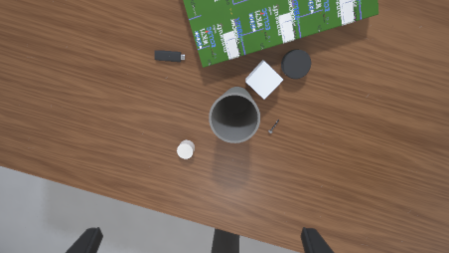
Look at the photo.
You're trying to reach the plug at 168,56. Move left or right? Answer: The plug at 168,56? left.
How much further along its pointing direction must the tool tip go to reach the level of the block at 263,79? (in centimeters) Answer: 31.0 cm from the fingertips.
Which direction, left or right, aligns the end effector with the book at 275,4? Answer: The answer is right.
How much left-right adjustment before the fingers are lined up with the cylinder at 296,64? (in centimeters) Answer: Estimate: 11.9 cm right.
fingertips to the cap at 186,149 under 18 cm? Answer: No
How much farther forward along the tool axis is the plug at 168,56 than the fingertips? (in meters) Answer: Still 0.358 m.
